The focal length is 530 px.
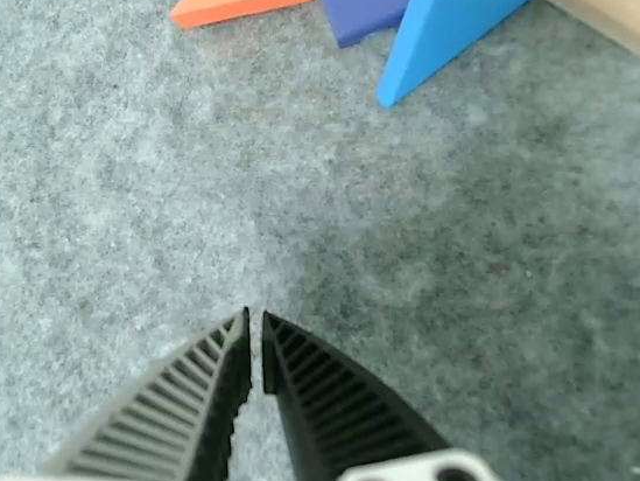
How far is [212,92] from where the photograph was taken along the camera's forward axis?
5.89 inches

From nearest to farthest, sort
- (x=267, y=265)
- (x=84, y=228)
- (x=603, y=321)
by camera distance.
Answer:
(x=603, y=321) < (x=267, y=265) < (x=84, y=228)

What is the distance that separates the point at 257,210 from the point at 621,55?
0.09m

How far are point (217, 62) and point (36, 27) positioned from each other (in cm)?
7.9

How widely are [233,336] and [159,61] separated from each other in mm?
94

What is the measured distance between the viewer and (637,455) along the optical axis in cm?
10.8

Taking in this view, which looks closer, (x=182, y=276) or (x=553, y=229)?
(x=553, y=229)

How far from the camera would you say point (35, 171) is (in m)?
0.17

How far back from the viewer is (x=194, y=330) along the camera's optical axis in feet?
0.47

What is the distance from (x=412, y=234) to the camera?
12.6cm

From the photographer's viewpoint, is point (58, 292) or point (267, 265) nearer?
point (267, 265)

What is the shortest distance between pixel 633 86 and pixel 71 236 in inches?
6.02

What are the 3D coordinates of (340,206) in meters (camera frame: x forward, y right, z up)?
(0.133, 0.005, 0.009)

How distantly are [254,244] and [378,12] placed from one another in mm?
66

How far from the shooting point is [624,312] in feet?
0.36

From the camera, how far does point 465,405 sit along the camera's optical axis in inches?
4.68

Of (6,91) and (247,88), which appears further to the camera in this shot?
(6,91)

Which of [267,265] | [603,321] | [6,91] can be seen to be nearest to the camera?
[603,321]

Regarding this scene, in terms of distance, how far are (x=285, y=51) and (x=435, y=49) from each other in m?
0.04

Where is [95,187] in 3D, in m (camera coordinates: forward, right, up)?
(0.160, -0.069, 0.016)

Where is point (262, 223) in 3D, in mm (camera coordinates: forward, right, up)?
(139, -15, 4)

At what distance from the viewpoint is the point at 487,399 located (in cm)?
11.8

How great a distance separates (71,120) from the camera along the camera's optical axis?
0.17 metres
